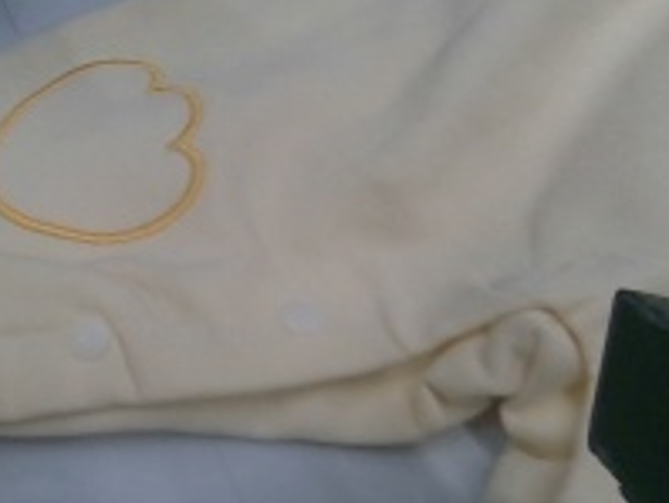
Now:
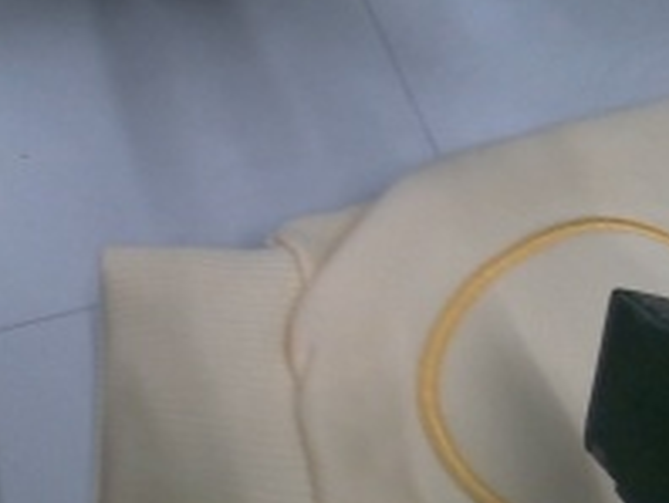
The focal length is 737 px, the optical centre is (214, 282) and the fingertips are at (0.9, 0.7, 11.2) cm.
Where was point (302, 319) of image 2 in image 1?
out of view
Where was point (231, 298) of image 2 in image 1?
out of view
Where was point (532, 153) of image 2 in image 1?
[39, 43]
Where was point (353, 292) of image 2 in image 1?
out of view
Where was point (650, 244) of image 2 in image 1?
[126, 69]
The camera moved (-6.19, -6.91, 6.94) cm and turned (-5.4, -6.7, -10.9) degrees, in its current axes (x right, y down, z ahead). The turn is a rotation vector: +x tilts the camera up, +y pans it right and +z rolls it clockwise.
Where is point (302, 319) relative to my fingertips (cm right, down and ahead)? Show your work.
Same point in image 1: out of view, so can't triangulate
Depth ~ 11.8 cm
Right of the camera = (x - centre x) * depth / focal length = (302 - 214) * 11.8 / 737 = 1.4 cm
Down from the camera = (y - centre y) * depth / focal length = (319 - 282) * 11.8 / 737 = 0.6 cm
Offset = (right, down, depth) - fingertips = (1.4, 0.6, 11.8) - (0.9, 0.7, 11.2) = (0.5, -0.1, 0.6) cm
Between the fingers? maybe
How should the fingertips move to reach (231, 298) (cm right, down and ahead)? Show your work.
Same point in image 1: out of view, so can't triangulate
Depth ~ 13.1 cm
Right of the camera = (x - centre x) * depth / focal length = (231 - 214) * 13.1 / 737 = 0.3 cm
Down from the camera = (y - centre y) * depth / focal length = (298 - 282) * 13.1 / 737 = 0.3 cm
Offset = (right, down, depth) - fingertips = (0.3, 0.3, 13.1) - (0.9, 0.7, 11.2) = (-0.6, -0.4, 1.9) cm
Between the fingers? no
